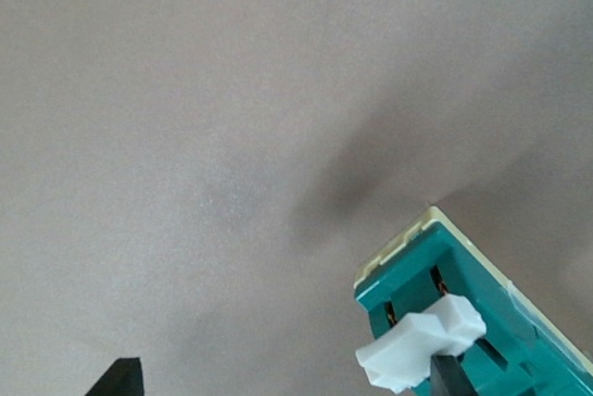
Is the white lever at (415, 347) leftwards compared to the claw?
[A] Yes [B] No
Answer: [B] No
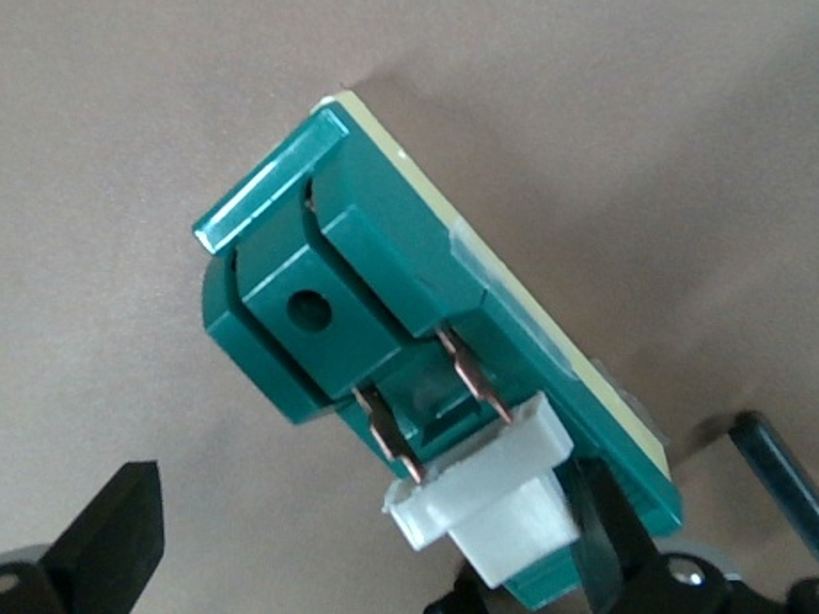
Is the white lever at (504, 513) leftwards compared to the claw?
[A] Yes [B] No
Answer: [B] No
